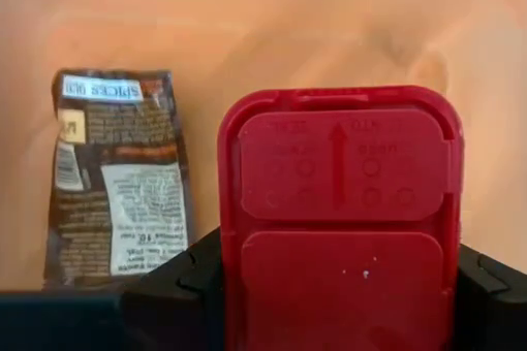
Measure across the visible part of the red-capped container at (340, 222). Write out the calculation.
Physical size: about 4.6 cm
Opposite edges: (221, 218), (458, 218)
Size in pixels = 458 - 221 = 237 px
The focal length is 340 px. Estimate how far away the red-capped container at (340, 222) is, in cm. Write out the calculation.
Distance from the camera = focal length * physical size / size in pixels = 340 * 4.6 / 237 = 6.6 cm
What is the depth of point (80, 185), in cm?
17.0
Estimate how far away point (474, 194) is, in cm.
20.5
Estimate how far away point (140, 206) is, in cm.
17.6
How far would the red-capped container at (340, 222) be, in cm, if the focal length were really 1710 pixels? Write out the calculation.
Distance from the camera = focal length * physical size / size in pixels = 1710 * 4.6 / 237 = 33.2 cm
